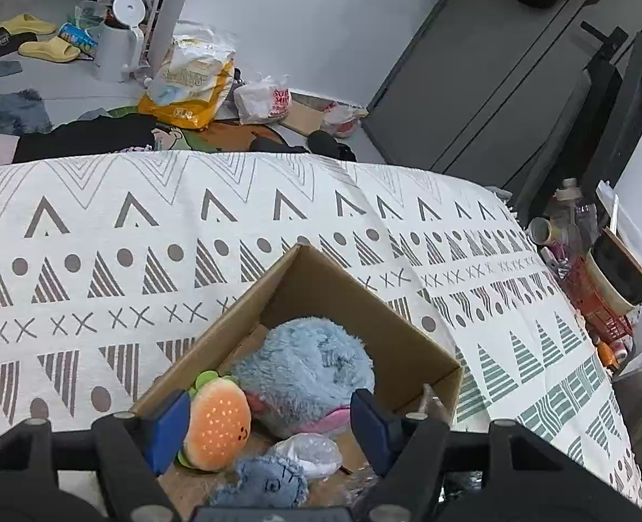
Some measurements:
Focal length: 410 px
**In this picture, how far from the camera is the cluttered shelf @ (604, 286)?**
0.608 metres.

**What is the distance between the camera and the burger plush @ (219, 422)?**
0.219 metres.

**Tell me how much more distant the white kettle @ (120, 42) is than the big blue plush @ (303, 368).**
0.796 metres.

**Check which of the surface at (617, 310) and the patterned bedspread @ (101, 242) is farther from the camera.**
The surface at (617, 310).

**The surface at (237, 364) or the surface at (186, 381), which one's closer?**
The surface at (186, 381).

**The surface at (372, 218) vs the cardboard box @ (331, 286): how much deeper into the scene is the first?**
0.193 metres.

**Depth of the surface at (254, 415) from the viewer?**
0.253 metres.

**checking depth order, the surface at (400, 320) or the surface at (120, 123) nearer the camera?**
The surface at (400, 320).

